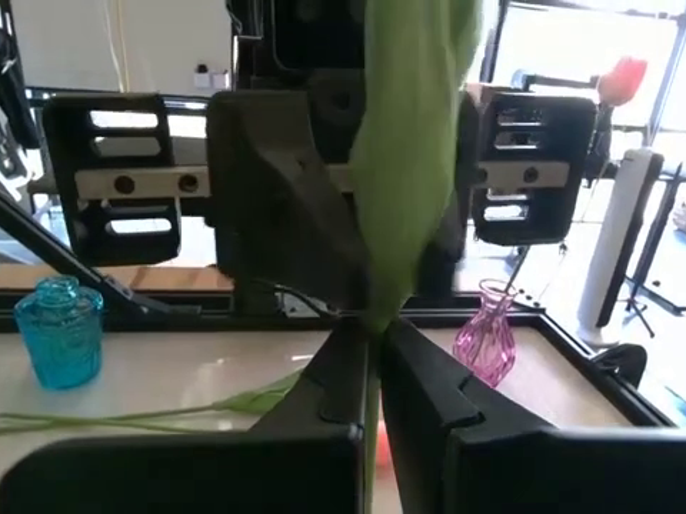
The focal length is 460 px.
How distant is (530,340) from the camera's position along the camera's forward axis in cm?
58.2

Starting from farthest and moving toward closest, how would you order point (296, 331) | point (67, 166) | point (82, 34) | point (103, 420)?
point (82, 34)
point (296, 331)
point (103, 420)
point (67, 166)

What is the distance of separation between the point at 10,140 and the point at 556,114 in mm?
2616

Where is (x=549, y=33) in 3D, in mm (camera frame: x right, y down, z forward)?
(1551, -1681, 3460)

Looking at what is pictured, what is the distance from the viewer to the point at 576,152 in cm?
16.5

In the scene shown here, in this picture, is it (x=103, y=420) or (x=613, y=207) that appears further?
(x=613, y=207)

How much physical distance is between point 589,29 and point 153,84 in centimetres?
315.5

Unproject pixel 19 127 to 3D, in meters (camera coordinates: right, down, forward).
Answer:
(-1.523, -0.608, 2.139)

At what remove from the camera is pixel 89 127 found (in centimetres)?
15.1

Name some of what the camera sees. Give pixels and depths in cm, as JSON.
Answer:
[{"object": "blue vase", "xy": [60, 331], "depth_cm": 40.0}, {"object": "leaf", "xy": [409, 143], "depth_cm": 8.8}, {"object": "pink vase", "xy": [490, 331], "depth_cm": 45.9}]

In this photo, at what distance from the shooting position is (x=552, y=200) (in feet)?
0.564

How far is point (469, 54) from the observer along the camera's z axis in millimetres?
89

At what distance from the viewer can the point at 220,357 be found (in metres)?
0.491

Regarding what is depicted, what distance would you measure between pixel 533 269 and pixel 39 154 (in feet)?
9.618

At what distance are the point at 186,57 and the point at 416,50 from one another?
114.37 inches

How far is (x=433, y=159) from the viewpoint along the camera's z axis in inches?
3.51

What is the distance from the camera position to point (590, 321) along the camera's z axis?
2.344 metres

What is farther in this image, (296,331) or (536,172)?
(296,331)
